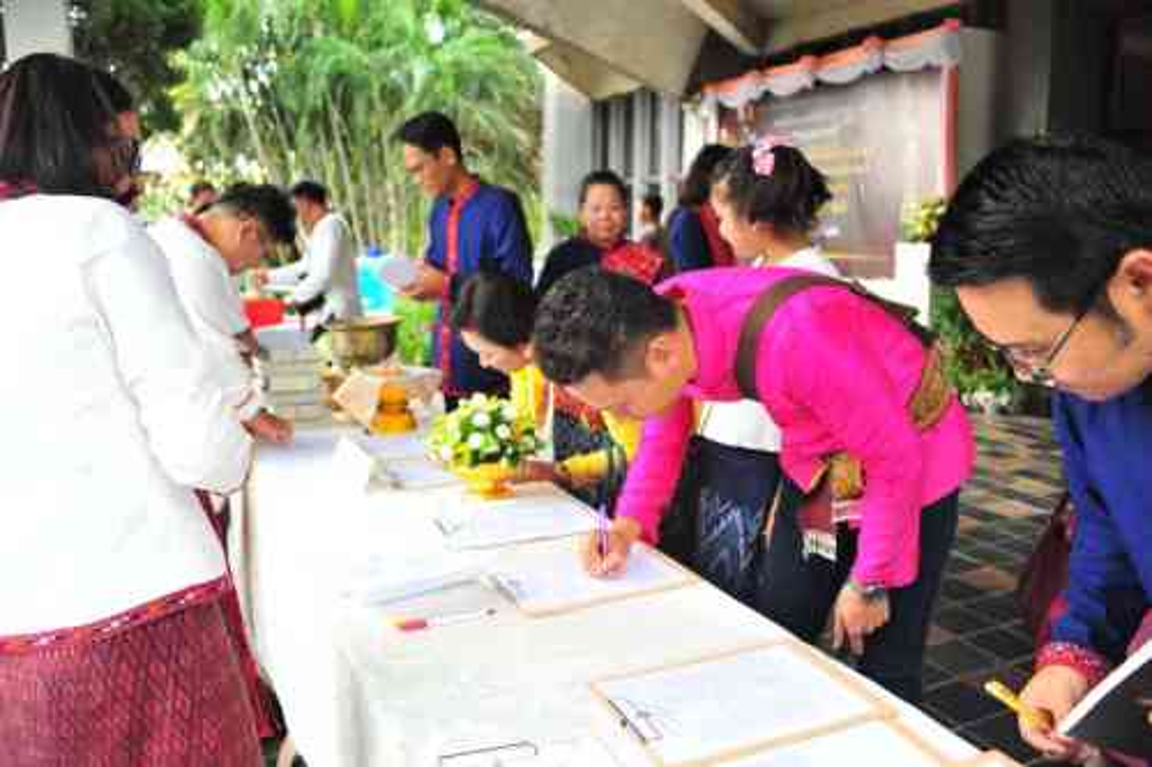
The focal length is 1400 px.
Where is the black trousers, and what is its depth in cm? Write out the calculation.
Location: (825, 581)
Opposite edges: (768, 553), (929, 620)
Span in the image = √((929 - 768)² + (620 - 553)²) = 174 px
Real span ≈ 24.1 cm
Depth = focal length × real span / span in the image = 1400 × 24.1 / 174 = 193.9 cm
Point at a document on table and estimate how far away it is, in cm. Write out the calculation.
Location: (736, 703)
Opposite edges: (616, 712), (878, 701)
Span in the image = √((878 - 616)² + (712 - 701)²) = 262 px
Real span ≈ 28.9 cm
Depth = focal length × real span / span in the image = 1400 × 28.9 / 262 = 154.4 cm
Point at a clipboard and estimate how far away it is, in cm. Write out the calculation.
Location: (602, 586)
Opposite edges: (498, 590), (694, 574)
Span in the image = √((694 - 498)² + (590 - 574)²) = 197 px
Real span ≈ 26.2 cm
Depth = focal length × real span / span in the image = 1400 × 26.2 / 197 = 186.2 cm
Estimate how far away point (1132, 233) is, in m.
1.294
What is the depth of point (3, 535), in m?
1.533
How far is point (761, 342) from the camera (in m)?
1.742
